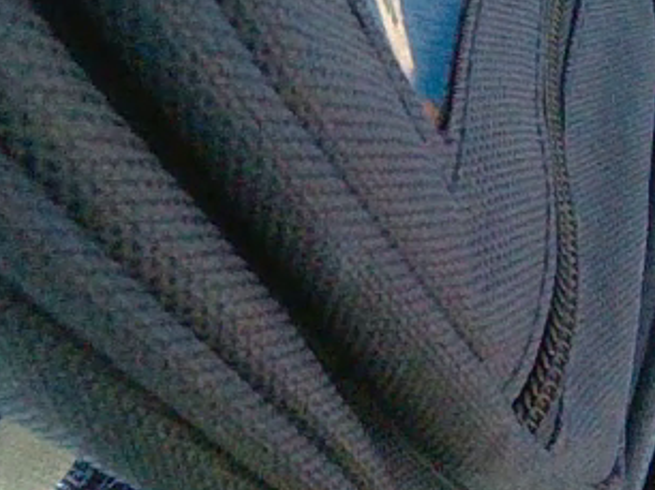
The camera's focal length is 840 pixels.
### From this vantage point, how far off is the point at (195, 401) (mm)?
Around 71 mm.

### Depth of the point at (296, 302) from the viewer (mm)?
Around 83 mm.

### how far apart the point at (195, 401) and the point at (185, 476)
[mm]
Around 8 mm.

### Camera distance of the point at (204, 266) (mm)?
Around 72 mm.

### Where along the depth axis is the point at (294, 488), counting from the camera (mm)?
Around 77 mm.

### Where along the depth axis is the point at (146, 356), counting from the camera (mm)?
Around 68 mm.

